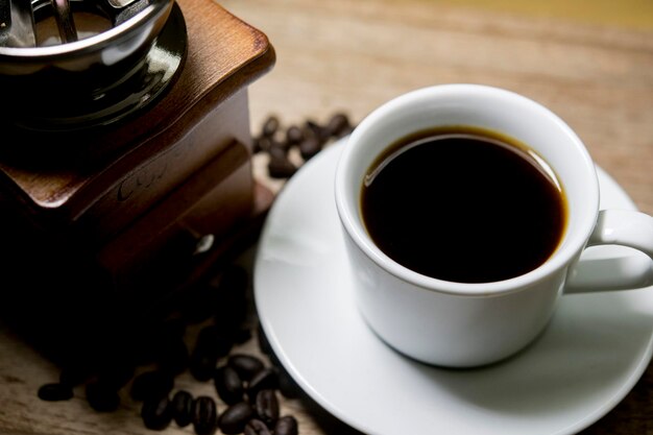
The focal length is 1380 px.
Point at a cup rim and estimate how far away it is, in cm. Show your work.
Location: (442, 284)
Edge pixels: (336, 171), (590, 232)
Apparent size = sqrt((590 - 336)^2 + (232 - 171)^2) = 261 px
Real size ≈ 7.6 cm
Distance = focal length * real size / apparent size = 1380 * 7.6 / 261 = 40.2 cm
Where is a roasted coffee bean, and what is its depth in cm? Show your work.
Location: (151, 385)
Edge pixels: (130, 391), (173, 378)
Apparent size = sqrt((173 - 130)^2 + (391 - 378)^2) = 45 px
Real size ≈ 1.5 cm
Distance = focal length * real size / apparent size = 1380 * 1.5 / 45 = 46.0 cm
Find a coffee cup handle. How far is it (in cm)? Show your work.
Location: (618, 265)
Edge pixels: (585, 292), (648, 215)
Apparent size = sqrt((648 - 585)^2 + (292 - 215)^2) = 99 px
Real size ≈ 3.0 cm
Distance = focal length * real size / apparent size = 1380 * 3.0 / 99 = 41.8 cm
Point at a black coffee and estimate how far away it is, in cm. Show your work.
Location: (463, 204)
Edge pixels: (363, 192), (565, 219)
Apparent size = sqrt((565 - 363)^2 + (219 - 192)^2) = 204 px
Real size ≈ 6.5 cm
Distance = focal length * real size / apparent size = 1380 * 6.5 / 204 = 44.0 cm
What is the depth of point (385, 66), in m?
0.54
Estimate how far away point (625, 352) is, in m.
0.43
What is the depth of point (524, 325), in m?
0.42
